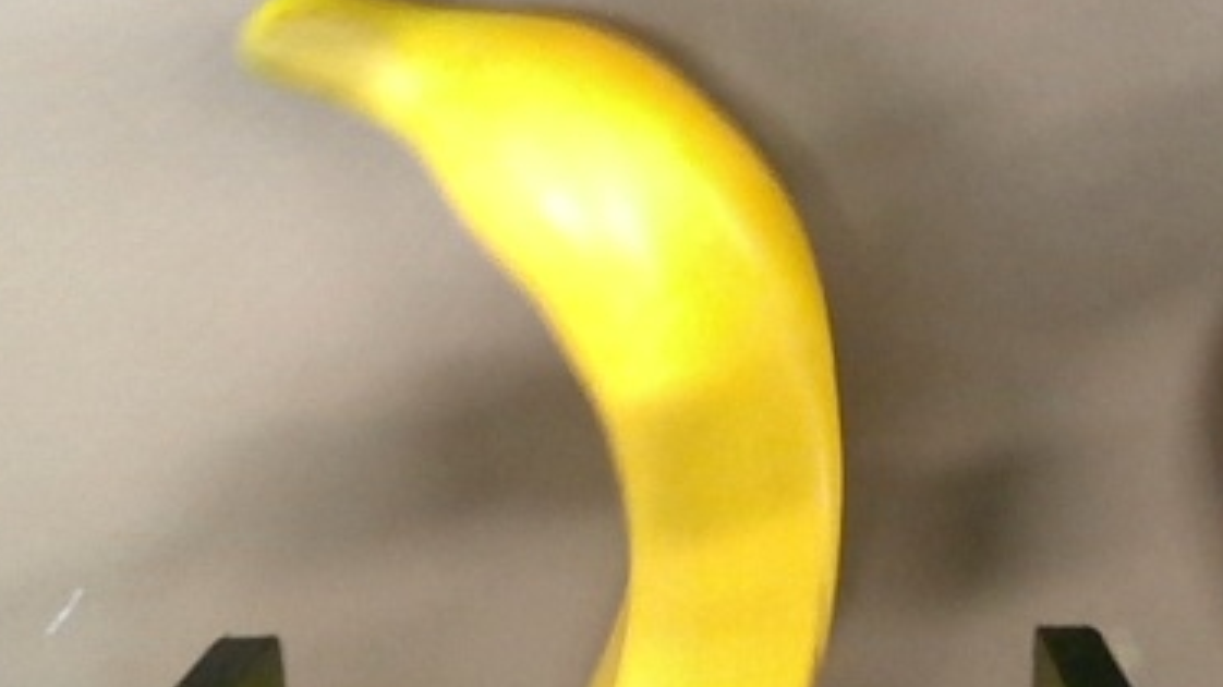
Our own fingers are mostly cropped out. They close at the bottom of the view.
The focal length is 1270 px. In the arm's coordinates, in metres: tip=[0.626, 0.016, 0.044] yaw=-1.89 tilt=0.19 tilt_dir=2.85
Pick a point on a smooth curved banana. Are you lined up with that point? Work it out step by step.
Smooth curved banana: pixel (675, 466)
Where the gripper would land: (671, 596)
Offset right in the picture ≈ 0.002 m
Offset up in the picture ≈ 0.021 m
Picture right, in the arm's axes = (cos(yaw), sin(yaw)) = (cos(-1.89), sin(-1.89)) = (-0.314, -0.949)
Picture up, in the arm's axes = (-sin(yaw), cos(yaw)) = (0.949, -0.314)
Move = offset right × picture right + offset up × picture up = 0.002 × (-0.314, -0.949) + 0.021 × (0.949, -0.314) = (0.019, -0.008) m
New position = tip + move = (0.626, 0.016) + (0.019, -0.008) = (0.645, 0.008) m
Length of the move = √(0.019² + (-0.008)²) = 0.021 m
Lined up (within 0.02 m)? 0.021 ≥ 0.02, so no
